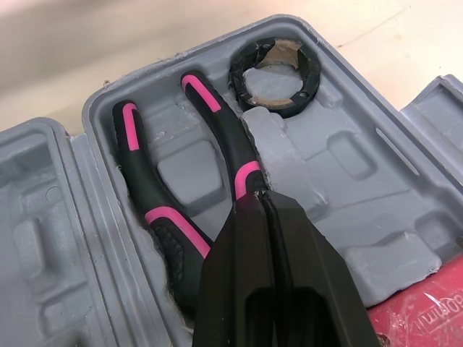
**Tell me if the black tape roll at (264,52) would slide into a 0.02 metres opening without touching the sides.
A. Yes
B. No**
B

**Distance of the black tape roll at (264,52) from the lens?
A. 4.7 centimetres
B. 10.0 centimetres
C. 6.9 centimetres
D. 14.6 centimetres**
D

